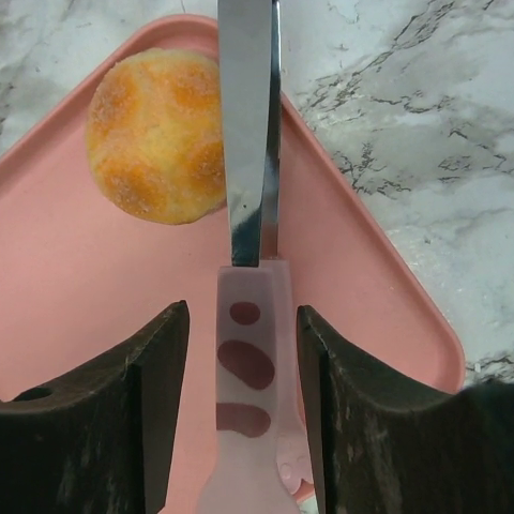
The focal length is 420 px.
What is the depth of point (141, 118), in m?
0.15
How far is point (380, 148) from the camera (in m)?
0.19
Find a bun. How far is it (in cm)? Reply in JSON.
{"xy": [154, 134], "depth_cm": 15.3}
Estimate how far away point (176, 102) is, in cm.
15.2
